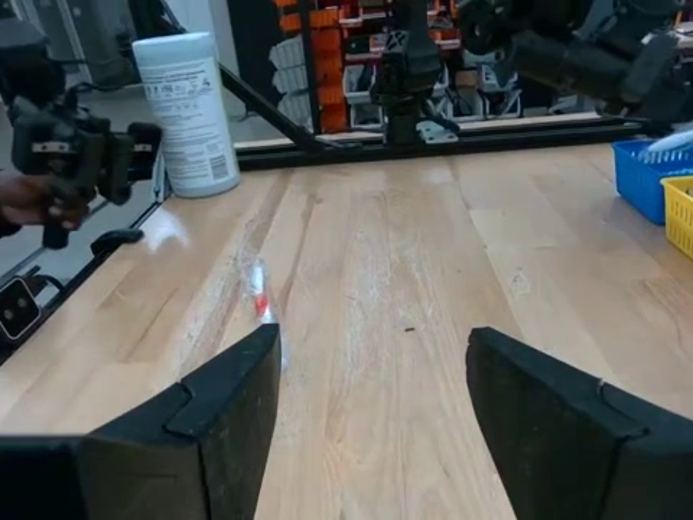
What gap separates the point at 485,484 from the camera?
0.247 m

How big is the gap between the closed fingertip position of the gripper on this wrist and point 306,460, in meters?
0.187

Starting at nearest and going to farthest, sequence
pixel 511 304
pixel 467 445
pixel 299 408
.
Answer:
pixel 467 445
pixel 299 408
pixel 511 304

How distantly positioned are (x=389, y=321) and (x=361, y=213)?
214 millimetres

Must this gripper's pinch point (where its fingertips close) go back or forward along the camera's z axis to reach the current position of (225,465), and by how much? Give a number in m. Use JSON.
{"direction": "back", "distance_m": 0.043}

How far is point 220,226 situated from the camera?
56.4 cm

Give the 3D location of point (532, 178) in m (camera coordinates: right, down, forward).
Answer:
(0.236, -0.104, 0.606)

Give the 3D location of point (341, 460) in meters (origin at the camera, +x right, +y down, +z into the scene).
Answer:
(-0.003, 0.114, 0.266)

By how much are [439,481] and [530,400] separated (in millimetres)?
197

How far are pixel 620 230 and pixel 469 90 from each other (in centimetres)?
192.7

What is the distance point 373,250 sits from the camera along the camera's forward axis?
0.480 m

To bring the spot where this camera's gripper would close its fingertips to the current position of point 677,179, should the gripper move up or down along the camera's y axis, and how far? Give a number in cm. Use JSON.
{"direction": "up", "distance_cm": 9.1}

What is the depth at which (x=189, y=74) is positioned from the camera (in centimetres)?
58.4

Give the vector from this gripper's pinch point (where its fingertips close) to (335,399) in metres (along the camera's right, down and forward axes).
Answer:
(-0.013, 0.073, 0.198)

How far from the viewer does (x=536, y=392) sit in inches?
3.03

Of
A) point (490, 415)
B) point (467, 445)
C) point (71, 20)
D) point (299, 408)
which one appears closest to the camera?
point (490, 415)

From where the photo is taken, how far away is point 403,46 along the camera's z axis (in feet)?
2.111

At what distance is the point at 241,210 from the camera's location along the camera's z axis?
0.603 metres

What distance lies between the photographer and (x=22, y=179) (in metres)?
0.445

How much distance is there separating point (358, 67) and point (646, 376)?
2.317 metres

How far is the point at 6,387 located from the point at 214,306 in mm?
167

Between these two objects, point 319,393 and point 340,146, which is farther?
point 340,146

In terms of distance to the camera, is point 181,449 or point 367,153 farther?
point 367,153

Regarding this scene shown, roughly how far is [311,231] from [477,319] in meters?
0.230

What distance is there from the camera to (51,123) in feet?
1.357

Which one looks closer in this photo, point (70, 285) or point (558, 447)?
point (558, 447)

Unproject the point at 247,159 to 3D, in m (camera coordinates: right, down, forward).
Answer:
(-0.158, -0.159, 0.736)
